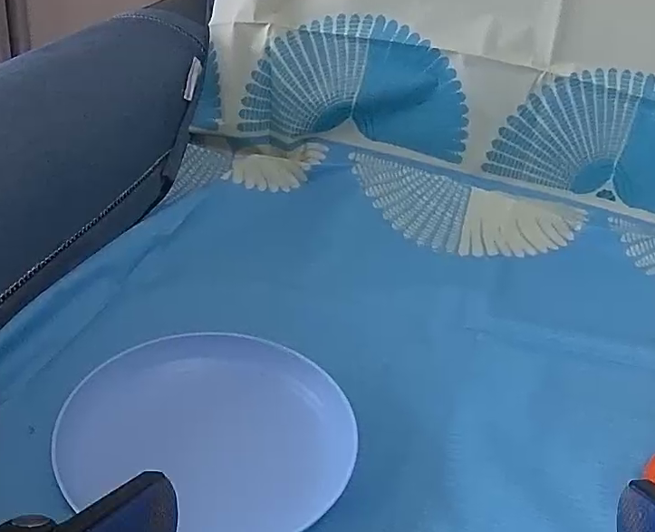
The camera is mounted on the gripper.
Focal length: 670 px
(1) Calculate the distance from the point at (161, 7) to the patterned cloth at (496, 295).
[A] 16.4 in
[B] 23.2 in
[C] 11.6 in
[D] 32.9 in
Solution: [B]
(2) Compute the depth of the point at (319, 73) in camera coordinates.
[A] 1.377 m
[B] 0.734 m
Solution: [B]
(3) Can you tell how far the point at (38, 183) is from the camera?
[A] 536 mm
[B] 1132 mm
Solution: [A]
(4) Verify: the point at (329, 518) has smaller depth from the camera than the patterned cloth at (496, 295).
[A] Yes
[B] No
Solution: [A]
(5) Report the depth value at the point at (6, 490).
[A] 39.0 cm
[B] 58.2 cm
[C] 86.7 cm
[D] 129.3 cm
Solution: [A]
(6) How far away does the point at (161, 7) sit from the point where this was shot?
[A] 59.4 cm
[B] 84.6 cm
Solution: [B]
